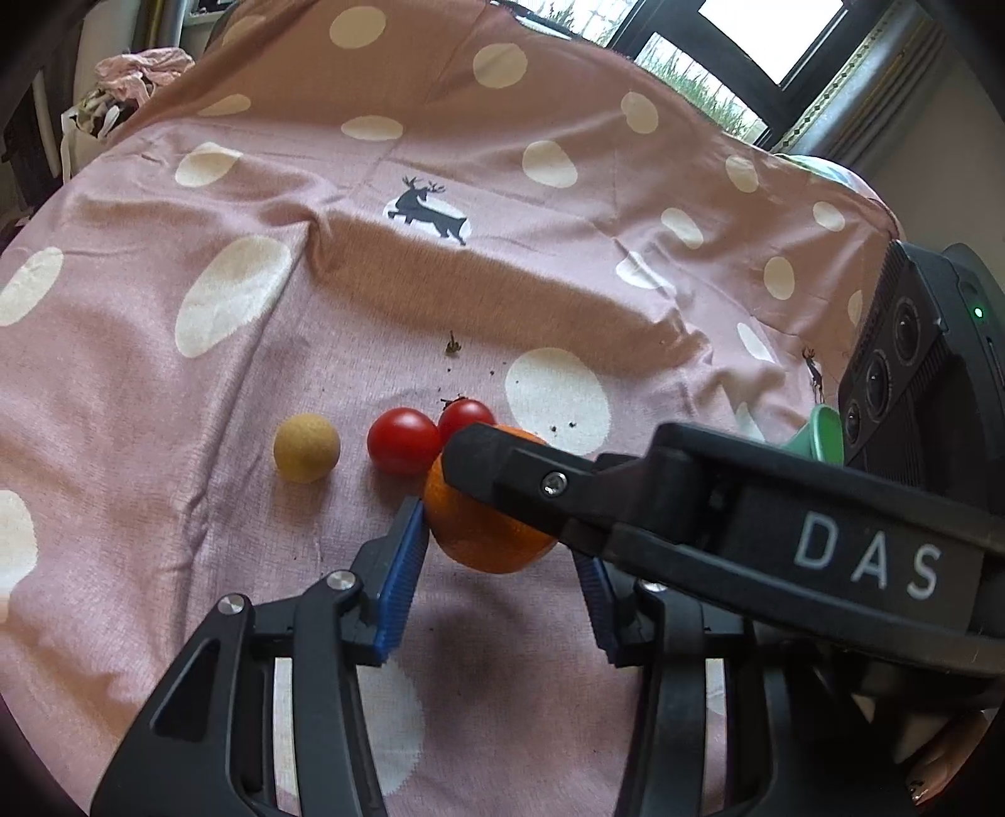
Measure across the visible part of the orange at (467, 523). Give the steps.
Real size ~ 3.7 cm
Opposite edges: (424, 492), (526, 566)
Size in the image = sqrt((526 - 424)**2 + (566 - 492)**2) = 126 px
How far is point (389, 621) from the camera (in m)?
0.07
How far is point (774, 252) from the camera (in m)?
0.45
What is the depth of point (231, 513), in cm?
10.4
